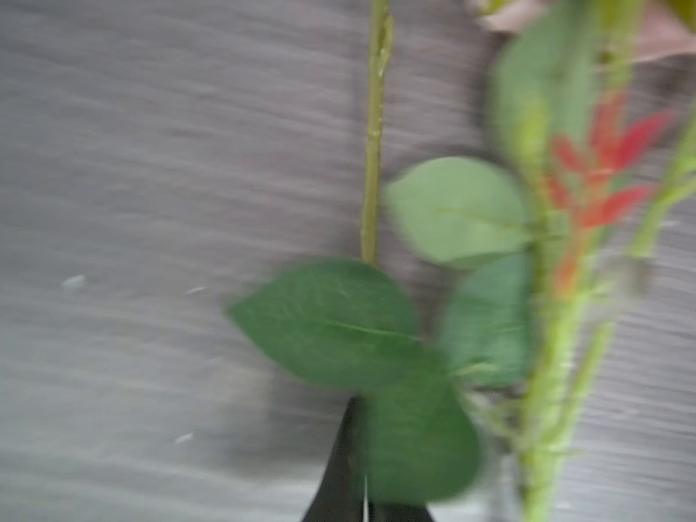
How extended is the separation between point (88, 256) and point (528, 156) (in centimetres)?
13.4

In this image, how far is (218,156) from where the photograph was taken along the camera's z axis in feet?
0.303

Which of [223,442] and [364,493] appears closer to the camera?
[364,493]

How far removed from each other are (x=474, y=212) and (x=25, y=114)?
0.138 m

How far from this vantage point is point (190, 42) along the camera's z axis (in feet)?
0.292

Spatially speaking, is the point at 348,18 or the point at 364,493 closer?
the point at 364,493

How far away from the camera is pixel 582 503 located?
0.344 ft

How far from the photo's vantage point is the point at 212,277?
0.096 m

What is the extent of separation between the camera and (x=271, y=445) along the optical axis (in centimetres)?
10.2

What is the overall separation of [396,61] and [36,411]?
155 millimetres

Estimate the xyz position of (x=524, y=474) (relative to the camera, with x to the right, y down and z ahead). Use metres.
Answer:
(0.057, 0.065, 0.094)

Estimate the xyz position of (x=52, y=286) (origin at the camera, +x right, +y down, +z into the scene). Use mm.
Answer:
(-92, 7, 97)

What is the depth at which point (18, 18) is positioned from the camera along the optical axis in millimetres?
89

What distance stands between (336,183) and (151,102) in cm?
6.1

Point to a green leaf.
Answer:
(414, 434)

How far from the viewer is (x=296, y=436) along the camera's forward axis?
102mm

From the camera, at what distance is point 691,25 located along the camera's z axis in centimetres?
5.9
